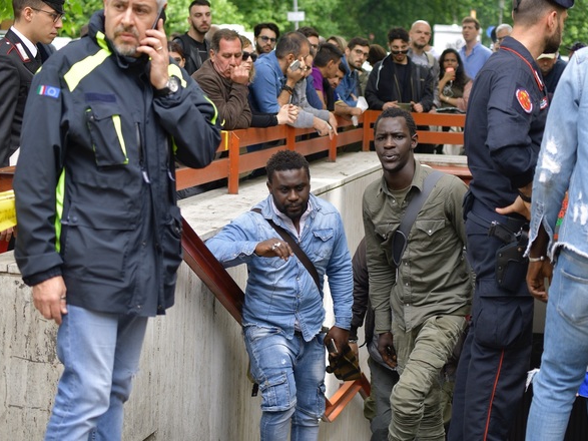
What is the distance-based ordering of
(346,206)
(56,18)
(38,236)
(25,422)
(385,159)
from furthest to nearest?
(346,206) → (385,159) → (56,18) → (25,422) → (38,236)

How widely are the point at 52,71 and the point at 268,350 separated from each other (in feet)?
7.99

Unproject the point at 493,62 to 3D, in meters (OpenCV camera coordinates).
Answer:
(0.95, -0.75, 4.80)

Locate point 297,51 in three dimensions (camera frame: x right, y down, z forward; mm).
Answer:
(25, -1415, 8484)

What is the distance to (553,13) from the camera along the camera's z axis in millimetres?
4743

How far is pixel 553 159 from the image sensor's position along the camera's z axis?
374 cm

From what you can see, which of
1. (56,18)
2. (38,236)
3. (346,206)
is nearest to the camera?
(38,236)

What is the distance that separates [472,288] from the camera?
639cm

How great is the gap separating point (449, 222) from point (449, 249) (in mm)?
167

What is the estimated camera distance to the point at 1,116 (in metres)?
4.96

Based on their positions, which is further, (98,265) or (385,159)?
(385,159)

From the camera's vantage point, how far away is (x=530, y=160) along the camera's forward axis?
4583 millimetres

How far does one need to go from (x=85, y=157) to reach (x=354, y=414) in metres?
5.81

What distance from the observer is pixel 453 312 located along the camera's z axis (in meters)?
6.23

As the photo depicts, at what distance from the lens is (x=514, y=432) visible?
790 centimetres

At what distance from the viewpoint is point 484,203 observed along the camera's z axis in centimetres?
495

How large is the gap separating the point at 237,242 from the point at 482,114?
1.48 meters

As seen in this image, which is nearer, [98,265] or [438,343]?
[98,265]

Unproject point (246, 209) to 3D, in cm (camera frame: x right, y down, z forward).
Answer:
(-31, -7, 658)

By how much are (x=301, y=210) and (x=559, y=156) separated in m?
2.22

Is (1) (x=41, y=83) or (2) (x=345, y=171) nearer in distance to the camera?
(1) (x=41, y=83)

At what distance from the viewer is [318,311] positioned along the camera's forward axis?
19.0 feet

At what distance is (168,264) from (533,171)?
1792 mm
